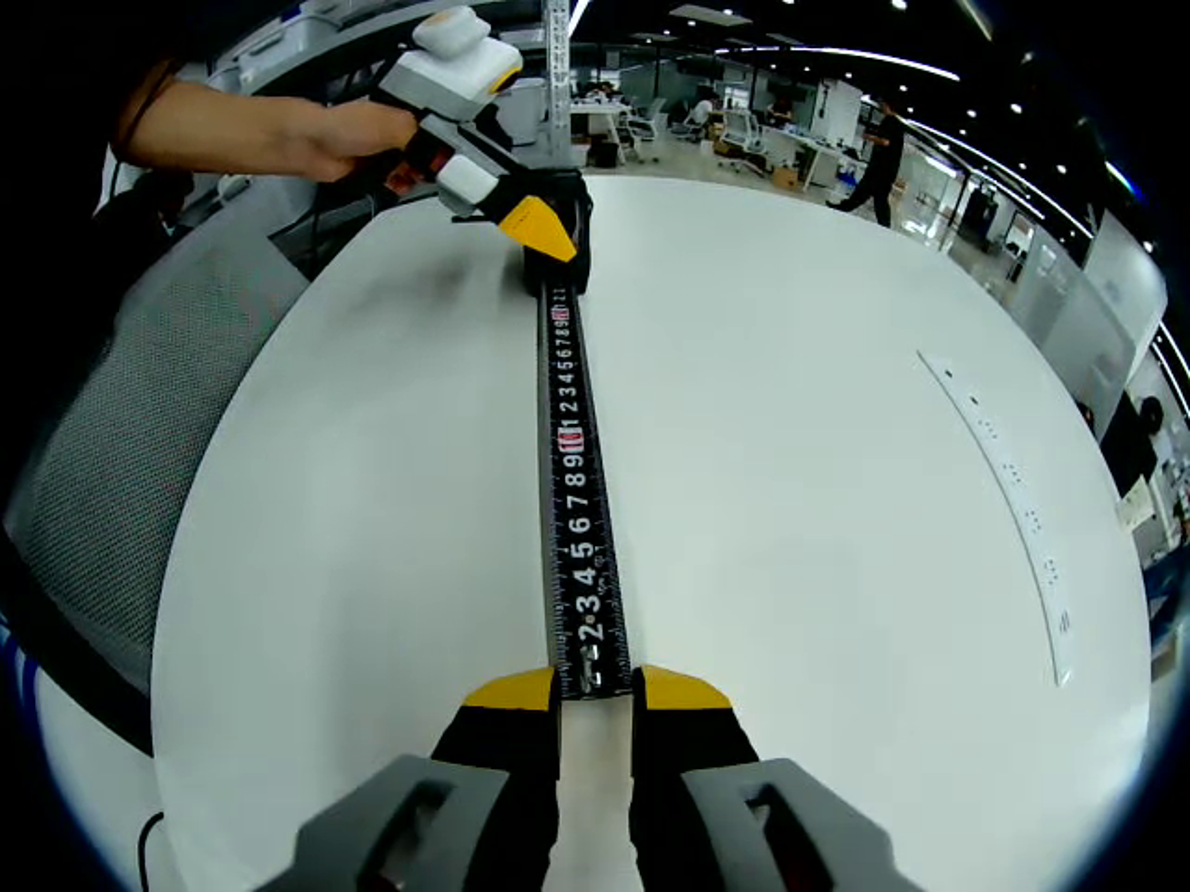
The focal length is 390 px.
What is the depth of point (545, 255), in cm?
22.8
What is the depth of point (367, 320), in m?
0.25
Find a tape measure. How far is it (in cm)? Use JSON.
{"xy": [592, 664], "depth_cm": 10.8}
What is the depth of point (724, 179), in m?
2.83
